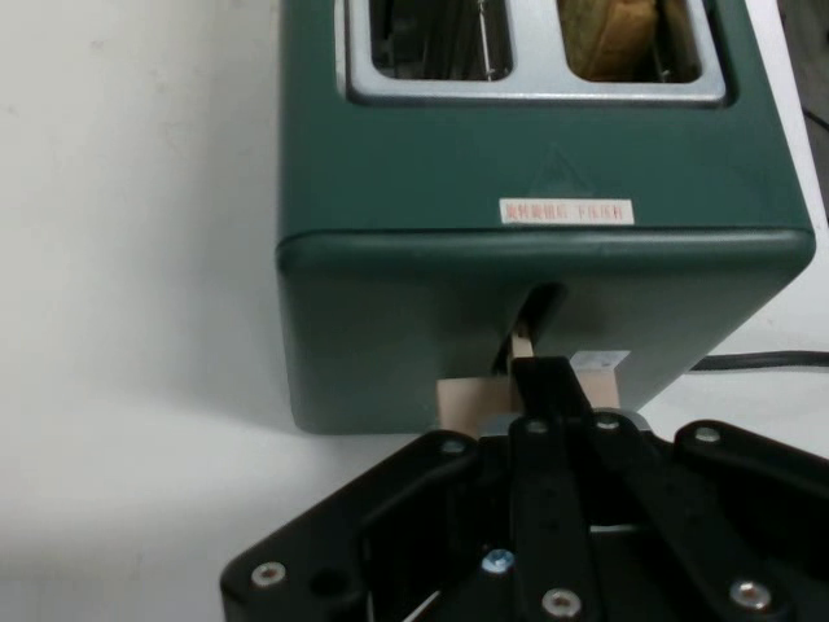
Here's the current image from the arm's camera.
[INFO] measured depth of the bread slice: 21.7 centimetres
